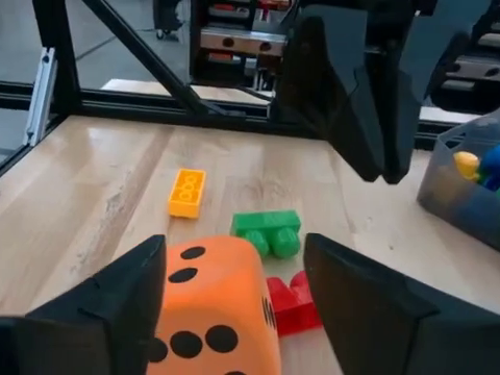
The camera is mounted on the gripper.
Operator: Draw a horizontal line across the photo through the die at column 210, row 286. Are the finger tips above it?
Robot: Yes.
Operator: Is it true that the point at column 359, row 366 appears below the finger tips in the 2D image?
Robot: Yes.
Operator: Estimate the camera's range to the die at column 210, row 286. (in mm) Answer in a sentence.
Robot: The die at column 210, row 286 appears at a camera distance of 174 mm.
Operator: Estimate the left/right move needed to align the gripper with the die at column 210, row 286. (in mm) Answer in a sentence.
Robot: The left/right gap between the gripper fingers and the die at column 210, row 286 measures 6 mm left.
